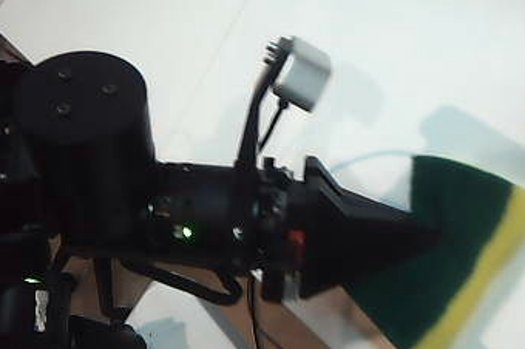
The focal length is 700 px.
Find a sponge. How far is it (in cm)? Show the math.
Pixel: (453, 246)
Opposite edges: (392, 345), (486, 171)
Size in pixels = √((486 - 392)² + (345 - 171)²) = 198 px
True size ≈ 10.7 cm
Distance = focal length × true size / size in pixels = 700 × 10.7 / 198 = 37.8 cm
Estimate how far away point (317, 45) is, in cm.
52.8
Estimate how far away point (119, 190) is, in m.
0.34
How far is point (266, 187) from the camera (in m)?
0.36
